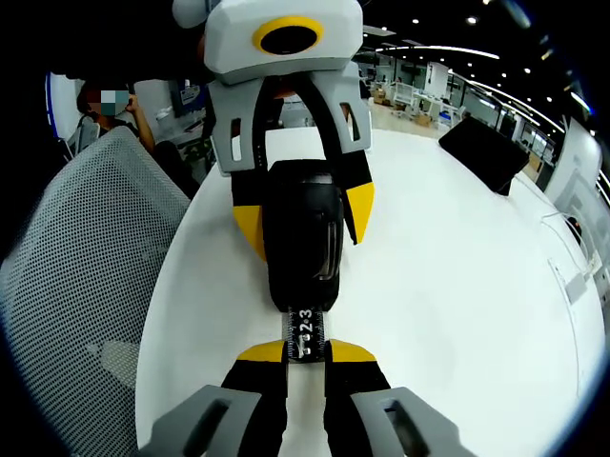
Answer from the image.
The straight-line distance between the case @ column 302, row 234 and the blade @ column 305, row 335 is 63 millimeters.
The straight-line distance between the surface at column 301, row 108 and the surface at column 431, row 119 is 3592 millimeters.
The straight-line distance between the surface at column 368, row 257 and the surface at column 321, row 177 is 94 millimeters.
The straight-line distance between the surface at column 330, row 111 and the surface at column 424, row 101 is 4310 millimeters.
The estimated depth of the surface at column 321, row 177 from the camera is 106 millimeters.
